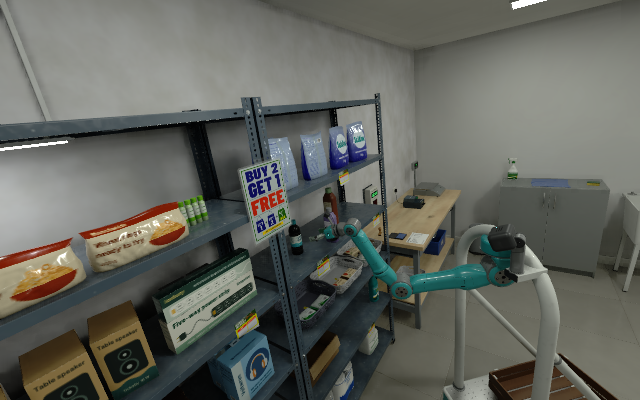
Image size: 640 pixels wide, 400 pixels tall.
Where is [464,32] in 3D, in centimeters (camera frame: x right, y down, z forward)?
(157.1, -182.1, 302.6)

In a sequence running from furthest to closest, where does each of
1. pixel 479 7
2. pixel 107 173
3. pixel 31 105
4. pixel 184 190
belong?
pixel 479 7 → pixel 184 190 → pixel 107 173 → pixel 31 105

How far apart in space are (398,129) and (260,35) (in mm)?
2258

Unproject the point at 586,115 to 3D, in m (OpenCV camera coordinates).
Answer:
(2.811, -0.891, 2.936)

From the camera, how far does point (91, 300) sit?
41.08 inches

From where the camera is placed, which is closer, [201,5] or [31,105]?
[31,105]

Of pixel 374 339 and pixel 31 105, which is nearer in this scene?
pixel 31 105

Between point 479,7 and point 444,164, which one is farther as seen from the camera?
point 444,164

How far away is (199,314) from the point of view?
1025mm

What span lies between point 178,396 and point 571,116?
412.6cm

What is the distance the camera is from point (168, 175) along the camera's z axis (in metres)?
1.240

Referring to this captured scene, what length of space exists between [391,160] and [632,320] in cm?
257.3

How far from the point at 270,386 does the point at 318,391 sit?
0.520 metres

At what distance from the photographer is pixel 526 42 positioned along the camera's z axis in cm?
302.9

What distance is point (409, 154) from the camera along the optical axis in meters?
3.834

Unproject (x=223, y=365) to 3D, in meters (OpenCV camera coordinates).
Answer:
(-0.396, 0.679, 1.142)

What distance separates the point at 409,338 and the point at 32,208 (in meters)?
2.704

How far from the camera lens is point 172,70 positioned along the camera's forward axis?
1.223 m

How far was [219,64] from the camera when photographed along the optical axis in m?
1.405

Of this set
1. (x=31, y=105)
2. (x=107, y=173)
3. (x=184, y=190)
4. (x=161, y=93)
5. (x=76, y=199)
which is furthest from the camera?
(x=184, y=190)

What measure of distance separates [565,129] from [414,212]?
6.232 ft

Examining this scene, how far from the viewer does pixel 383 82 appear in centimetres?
299.4

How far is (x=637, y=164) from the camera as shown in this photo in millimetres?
2833
